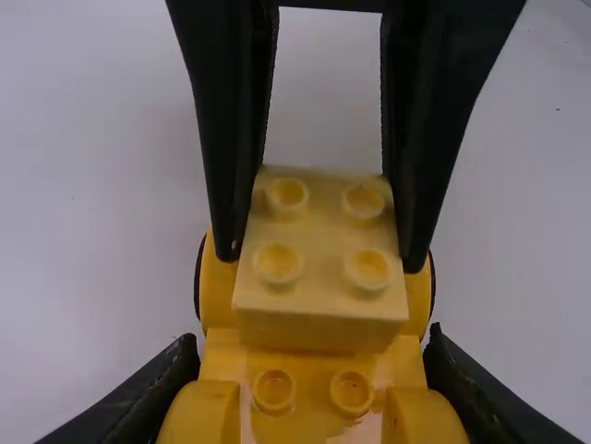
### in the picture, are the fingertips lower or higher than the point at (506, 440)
higher

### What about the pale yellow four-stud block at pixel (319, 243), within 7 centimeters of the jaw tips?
yes

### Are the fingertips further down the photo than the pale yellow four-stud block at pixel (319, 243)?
yes

